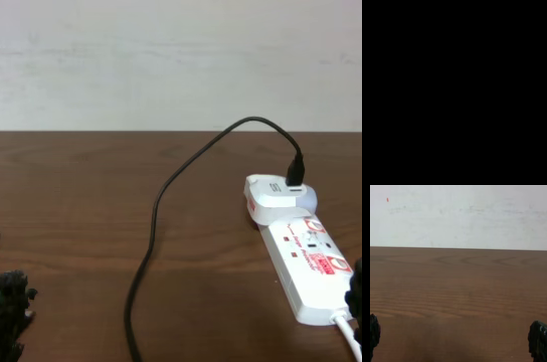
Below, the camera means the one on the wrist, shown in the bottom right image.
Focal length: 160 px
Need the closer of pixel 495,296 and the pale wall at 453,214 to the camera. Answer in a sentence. The closer one is pixel 495,296.
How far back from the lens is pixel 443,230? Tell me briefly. Looks like 57.5 cm.
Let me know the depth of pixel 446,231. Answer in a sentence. I'd say 57.8 cm.
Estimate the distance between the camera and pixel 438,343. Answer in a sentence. I'd estimate 26.7 cm.
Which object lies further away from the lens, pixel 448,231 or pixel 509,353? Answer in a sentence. My answer is pixel 448,231.
